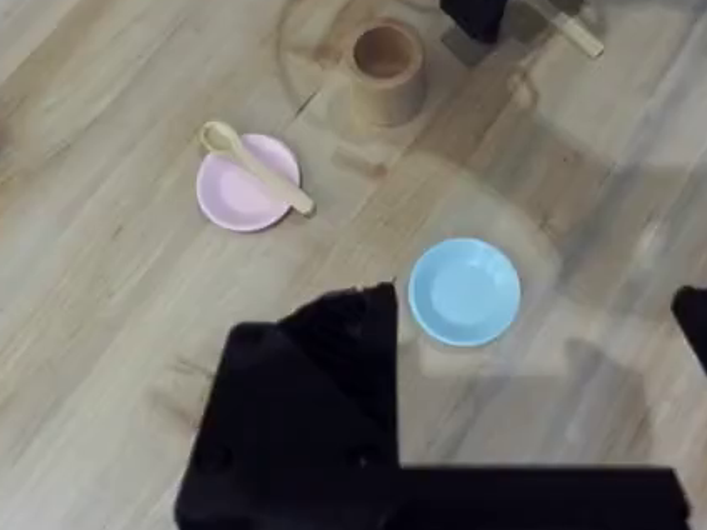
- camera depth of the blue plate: 17.2 inches.
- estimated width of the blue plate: 3.1 inches.
